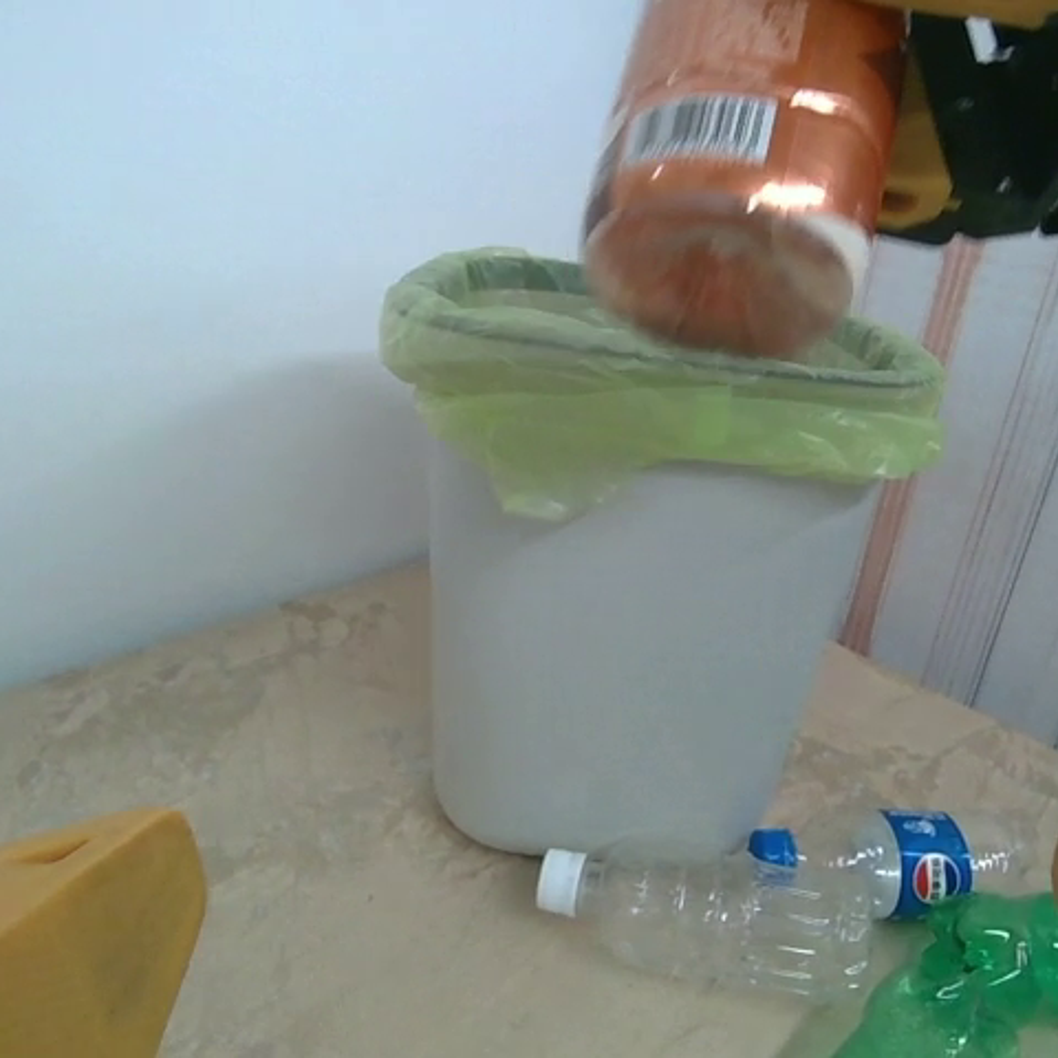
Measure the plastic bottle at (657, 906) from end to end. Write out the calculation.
Physical size ≈ 16.1 cm
Edges: (539, 887), (870, 942)
Size in the image = sqrt((870 - 539)^2 + (942 - 887)^2) = 336 px
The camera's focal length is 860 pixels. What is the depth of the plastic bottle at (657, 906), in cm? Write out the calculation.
Depth = focal length * physical size / size in the image = 860 * 16.1 / 336 = 41.2 cm
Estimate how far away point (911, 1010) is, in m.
0.371
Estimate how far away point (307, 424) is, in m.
0.686
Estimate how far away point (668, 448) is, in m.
0.347
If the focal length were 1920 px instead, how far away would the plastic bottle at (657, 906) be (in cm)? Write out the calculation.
Depth = focal length * physical size / size in the image = 1920 * 16.1 / 336 = 92.0 cm
